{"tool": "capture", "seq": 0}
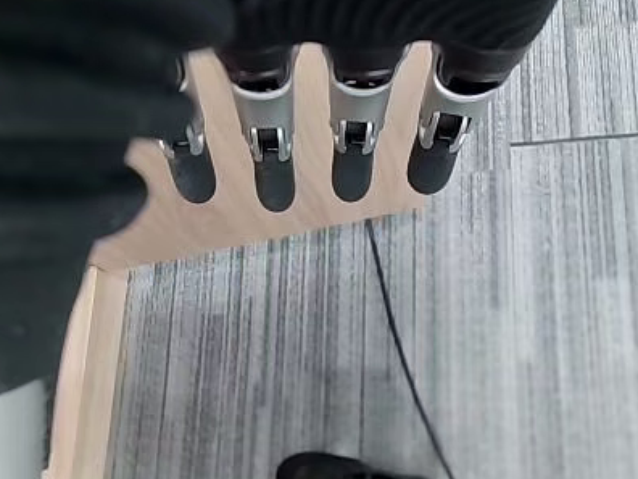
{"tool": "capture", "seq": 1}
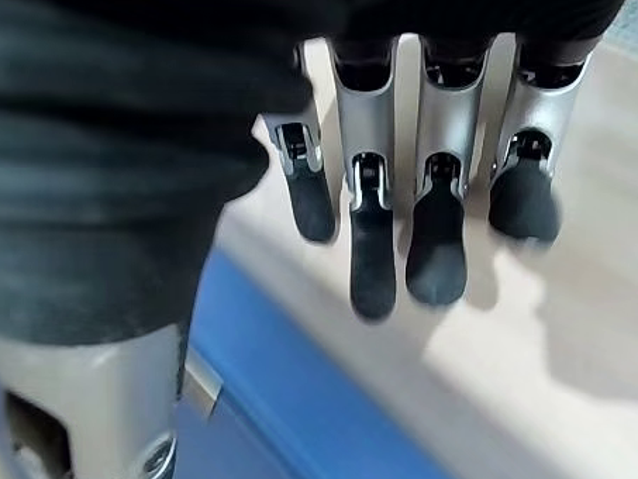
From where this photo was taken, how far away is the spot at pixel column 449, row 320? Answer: 15.4 cm
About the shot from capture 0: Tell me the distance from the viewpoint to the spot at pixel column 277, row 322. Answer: 61.9 cm
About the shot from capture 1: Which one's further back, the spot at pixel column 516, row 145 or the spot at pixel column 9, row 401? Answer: the spot at pixel column 516, row 145
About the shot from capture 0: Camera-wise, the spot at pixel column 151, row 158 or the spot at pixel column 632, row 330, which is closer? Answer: the spot at pixel column 151, row 158
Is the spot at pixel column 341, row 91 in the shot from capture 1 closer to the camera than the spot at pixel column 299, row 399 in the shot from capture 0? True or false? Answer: true
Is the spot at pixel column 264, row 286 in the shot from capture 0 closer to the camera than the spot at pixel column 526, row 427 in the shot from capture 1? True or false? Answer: false
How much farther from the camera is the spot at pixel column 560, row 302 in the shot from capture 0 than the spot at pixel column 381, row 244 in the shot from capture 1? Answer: 44.9 cm
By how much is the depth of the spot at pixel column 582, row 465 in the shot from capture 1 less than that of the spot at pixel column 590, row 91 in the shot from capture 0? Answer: 52.4 cm
